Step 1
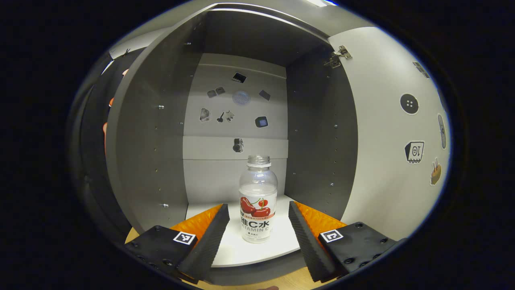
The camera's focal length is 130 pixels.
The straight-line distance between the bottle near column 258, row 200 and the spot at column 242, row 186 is 3.5 cm.
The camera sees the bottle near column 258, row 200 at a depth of 18.0 cm.
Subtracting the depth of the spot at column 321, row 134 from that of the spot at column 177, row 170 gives -4.6 cm.
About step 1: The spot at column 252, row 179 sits 19.0 cm from the camera.
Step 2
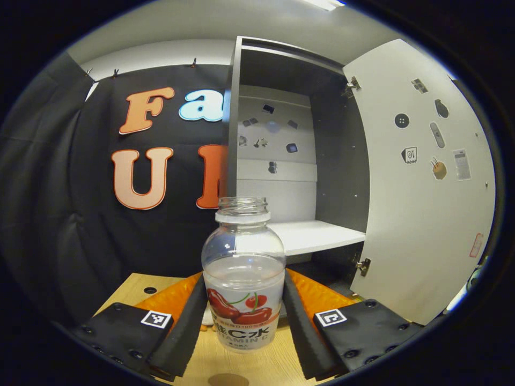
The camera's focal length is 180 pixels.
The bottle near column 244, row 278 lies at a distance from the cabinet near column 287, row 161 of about 56.5 cm.
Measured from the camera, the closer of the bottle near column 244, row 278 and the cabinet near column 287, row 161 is the bottle.
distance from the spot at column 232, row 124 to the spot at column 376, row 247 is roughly 44.9 cm
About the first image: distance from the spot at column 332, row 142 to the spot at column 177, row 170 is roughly 39.2 cm
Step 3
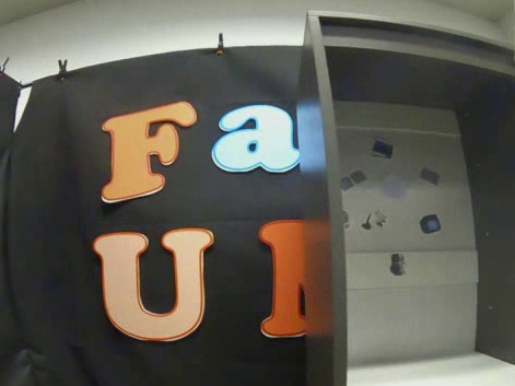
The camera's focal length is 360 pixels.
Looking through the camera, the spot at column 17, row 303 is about 72.5 cm away.
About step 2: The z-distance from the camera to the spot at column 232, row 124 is 26.4 cm.
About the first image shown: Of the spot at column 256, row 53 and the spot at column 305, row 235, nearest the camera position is the spot at column 305, row 235.
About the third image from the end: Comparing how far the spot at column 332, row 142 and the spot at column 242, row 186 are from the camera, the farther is the spot at column 332, row 142.
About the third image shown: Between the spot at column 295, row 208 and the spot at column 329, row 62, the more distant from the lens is the spot at column 295, row 208.
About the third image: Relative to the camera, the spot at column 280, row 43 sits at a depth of 106.7 cm.
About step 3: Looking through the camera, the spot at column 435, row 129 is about 72.8 cm away.
